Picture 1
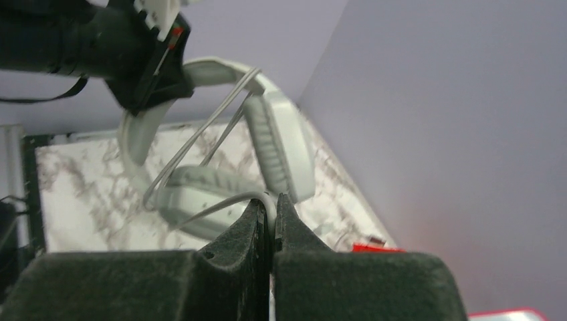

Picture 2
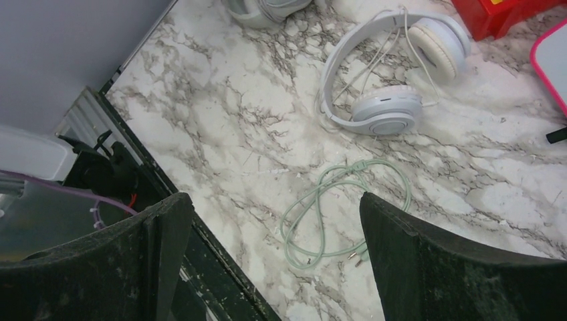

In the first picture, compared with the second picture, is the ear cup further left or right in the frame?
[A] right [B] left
[B]
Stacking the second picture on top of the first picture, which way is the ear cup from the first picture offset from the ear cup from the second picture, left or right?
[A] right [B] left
[B]
